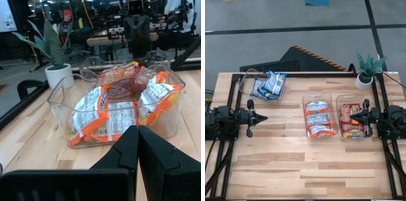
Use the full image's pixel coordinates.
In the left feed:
> what sideways move puts the gripper in line with the orange packets seen at (104,114)?
A) right 4.1cm
B) left 4.1cm
B
> Report the distance the orange packets seen at (104,114) lies ahead of the fingertips along the gripper's heading.
A) 22.9cm
B) 39.4cm
C) 13.3cm
A
